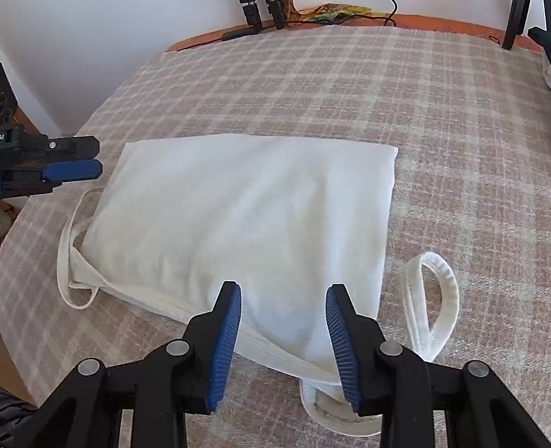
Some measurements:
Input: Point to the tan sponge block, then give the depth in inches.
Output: tan sponge block not found
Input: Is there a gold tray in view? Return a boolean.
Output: false
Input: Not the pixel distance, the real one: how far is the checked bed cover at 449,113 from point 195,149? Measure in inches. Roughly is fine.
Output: 8
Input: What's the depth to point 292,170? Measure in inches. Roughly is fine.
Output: 7
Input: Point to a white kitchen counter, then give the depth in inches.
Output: white kitchen counter not found
